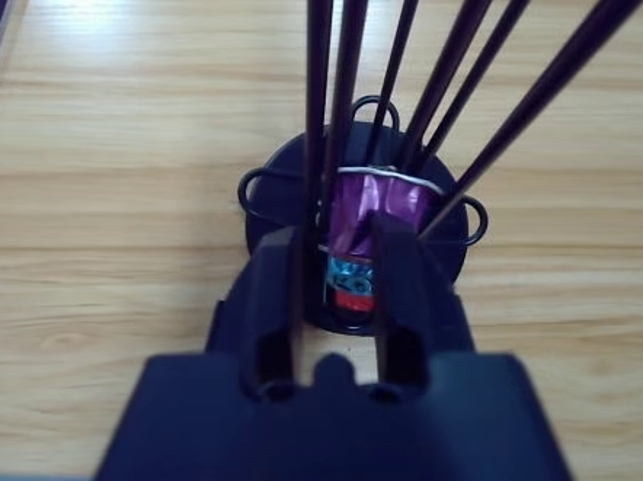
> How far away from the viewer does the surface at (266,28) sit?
Looking through the camera, the surface at (266,28) is about 252mm away.
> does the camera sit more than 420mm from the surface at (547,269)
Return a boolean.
false
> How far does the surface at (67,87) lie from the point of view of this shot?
The range from the camera to the surface at (67,87) is 234mm.
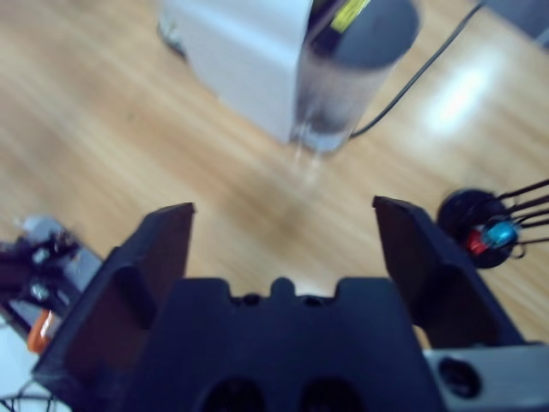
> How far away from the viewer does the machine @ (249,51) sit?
Looking through the camera, the machine @ (249,51) is about 247mm away.
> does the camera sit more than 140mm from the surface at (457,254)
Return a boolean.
false
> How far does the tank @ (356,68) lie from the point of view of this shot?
The range from the camera to the tank @ (356,68) is 200mm.
